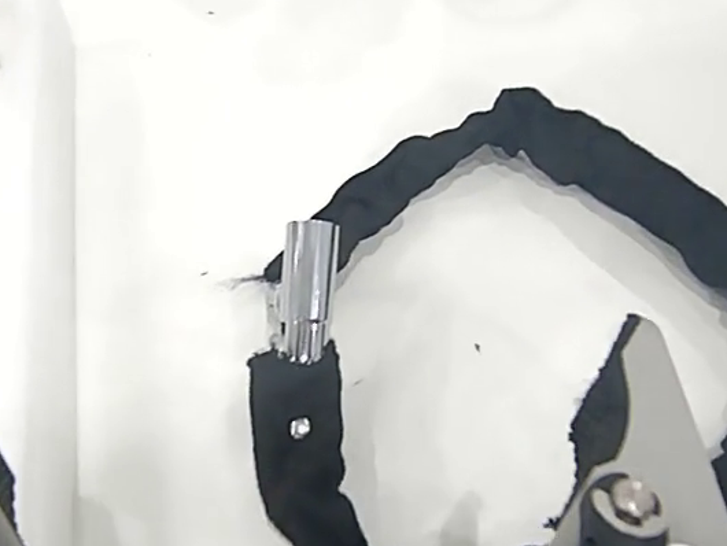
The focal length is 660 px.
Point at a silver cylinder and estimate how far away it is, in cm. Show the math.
Pixel: (305, 286)
Edges: (296, 361), (315, 221)
Span in the image = sqrt((315 - 296)^2 + (361 - 221)^2) = 141 px
True span: about 4.8 cm
Depth = focal length * true span / span in the image = 660 * 4.8 / 141 = 22.5 cm
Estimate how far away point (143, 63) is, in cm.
34.5
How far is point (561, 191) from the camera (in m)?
0.280
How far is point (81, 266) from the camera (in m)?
0.277
